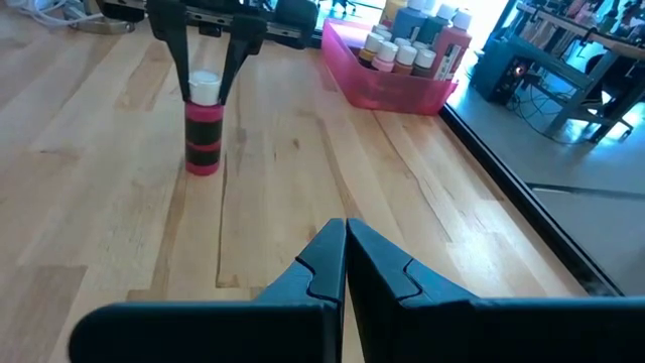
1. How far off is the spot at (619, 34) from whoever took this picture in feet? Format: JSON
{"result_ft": 9.1}
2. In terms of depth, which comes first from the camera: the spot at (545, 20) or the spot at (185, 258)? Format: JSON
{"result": "spot at (185, 258)"}
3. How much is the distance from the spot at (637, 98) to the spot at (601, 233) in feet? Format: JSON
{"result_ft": 5.7}
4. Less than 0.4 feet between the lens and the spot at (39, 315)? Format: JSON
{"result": false}
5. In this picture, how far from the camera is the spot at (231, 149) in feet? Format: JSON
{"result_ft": 1.2}
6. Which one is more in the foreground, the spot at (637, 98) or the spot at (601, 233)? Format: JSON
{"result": "spot at (601, 233)"}
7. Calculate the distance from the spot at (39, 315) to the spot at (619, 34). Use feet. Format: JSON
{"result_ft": 13.0}
